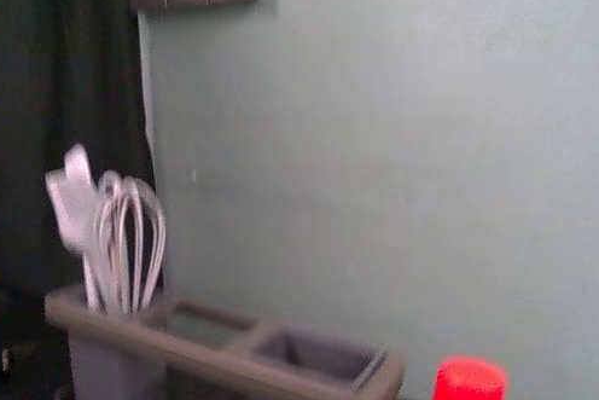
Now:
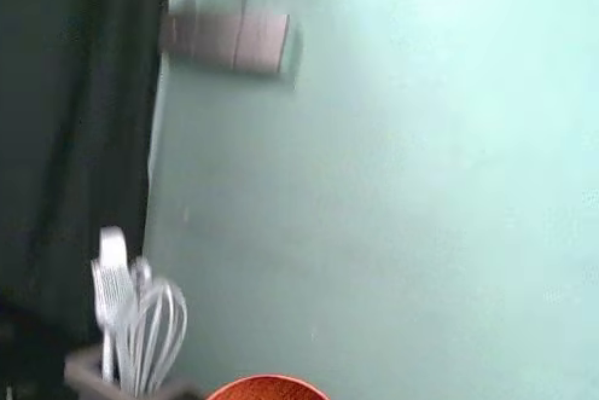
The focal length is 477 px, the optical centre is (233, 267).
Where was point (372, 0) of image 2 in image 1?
out of view
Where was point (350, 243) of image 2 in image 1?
[369, 161]
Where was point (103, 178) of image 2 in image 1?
[102, 154]
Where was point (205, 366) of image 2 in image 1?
hidden
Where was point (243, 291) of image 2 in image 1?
[267, 241]
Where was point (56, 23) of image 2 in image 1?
out of view
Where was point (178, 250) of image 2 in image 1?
[193, 214]
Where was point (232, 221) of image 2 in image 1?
[241, 170]
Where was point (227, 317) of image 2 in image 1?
[256, 272]
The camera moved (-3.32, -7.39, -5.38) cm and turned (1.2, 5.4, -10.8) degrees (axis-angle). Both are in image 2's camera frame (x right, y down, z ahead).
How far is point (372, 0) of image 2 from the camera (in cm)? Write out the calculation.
Match in image 1: out of view, so can't triangulate
Depth ≈ 75.0 cm
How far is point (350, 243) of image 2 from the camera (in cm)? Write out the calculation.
Match in image 1: (369, 161)
Lens distortion: small
With the camera's turn undone = (369, 161) rotated by (-1.2, -5.4, 10.8) degrees = (337, 196)
Shift in y = 196 - 243 = -47 px
Pixels from centre = 196 - 267 = -71 px
Depth = (focal length * move down - pixels from centre * move ahead) / shift = (477 * (-7.39) - (-71) * (-5.38)) / (-47) = (-3525.03 - 381.98) / (-47) = -3907.01 / (-47) = 83.1 cm
